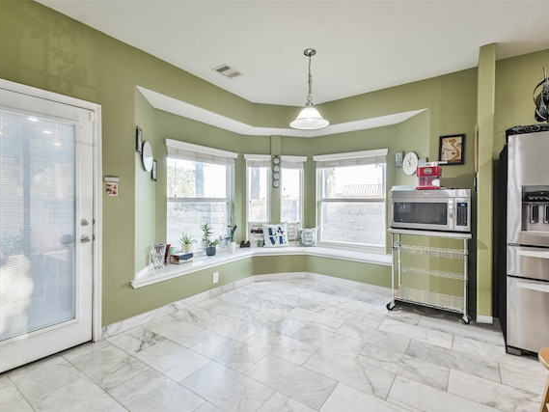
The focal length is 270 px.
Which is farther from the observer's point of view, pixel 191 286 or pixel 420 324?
pixel 191 286

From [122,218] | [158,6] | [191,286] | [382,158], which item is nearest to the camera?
[158,6]

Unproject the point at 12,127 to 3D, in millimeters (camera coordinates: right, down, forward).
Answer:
(-1989, -594, 2130)

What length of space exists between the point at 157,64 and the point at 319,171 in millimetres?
2937

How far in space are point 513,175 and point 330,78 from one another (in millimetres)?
2237

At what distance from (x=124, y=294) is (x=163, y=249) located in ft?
2.27

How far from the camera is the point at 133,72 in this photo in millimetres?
2815

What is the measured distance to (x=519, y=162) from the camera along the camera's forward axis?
2.20m

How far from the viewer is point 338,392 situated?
1.82 m

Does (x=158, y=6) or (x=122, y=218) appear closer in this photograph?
(x=158, y=6)

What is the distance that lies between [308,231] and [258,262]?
1.04m

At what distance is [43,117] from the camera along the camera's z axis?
2.27m

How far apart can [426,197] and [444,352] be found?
1537 millimetres

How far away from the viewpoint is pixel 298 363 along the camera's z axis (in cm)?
217

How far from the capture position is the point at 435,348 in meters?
2.34

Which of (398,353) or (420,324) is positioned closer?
(398,353)

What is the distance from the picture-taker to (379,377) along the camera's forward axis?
196 cm

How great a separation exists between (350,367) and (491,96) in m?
2.94

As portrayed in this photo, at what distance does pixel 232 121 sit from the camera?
3995mm

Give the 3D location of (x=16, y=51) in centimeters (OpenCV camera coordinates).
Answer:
(-194, -117, 212)

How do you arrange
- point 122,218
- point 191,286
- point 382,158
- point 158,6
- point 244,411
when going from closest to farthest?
point 244,411, point 158,6, point 122,218, point 191,286, point 382,158

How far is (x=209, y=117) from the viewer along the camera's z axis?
12.6ft

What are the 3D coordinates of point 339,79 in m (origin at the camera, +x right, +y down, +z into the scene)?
(0.84, -1.62, 3.39)
